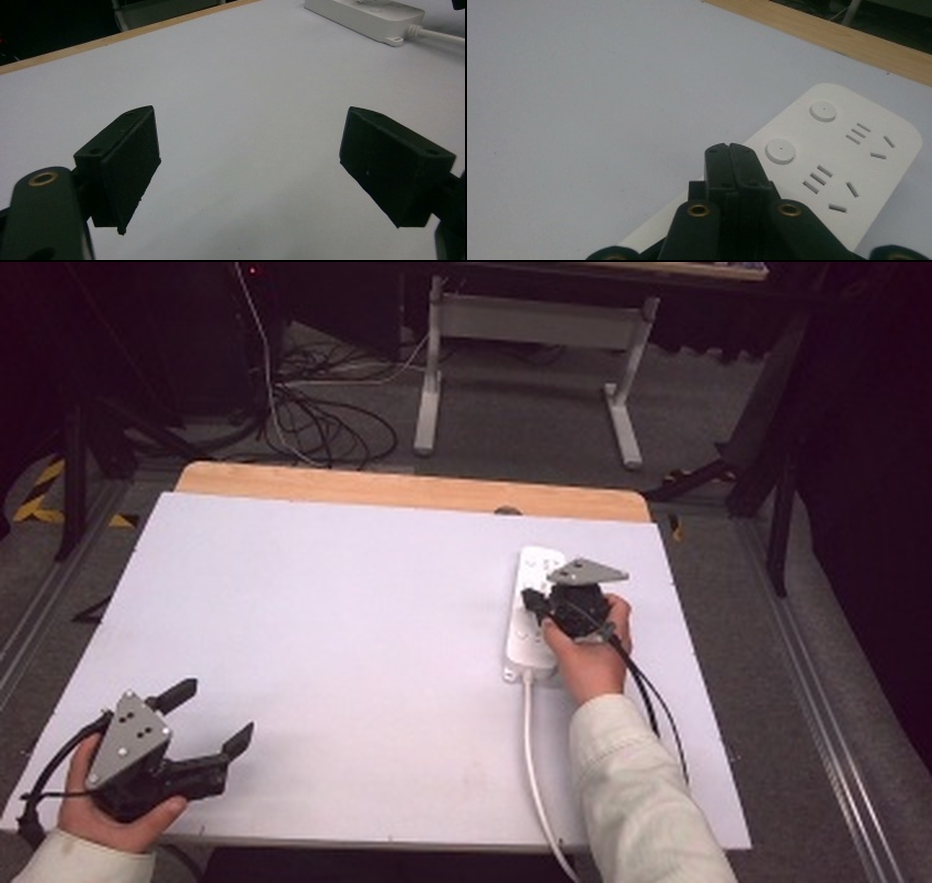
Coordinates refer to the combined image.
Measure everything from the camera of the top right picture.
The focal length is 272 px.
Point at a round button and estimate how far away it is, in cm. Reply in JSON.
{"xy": [780, 151], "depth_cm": 13.4}
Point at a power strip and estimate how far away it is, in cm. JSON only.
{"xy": [865, 168], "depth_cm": 13.3}
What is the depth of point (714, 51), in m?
0.243
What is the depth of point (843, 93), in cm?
16.7
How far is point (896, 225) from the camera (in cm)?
14.8
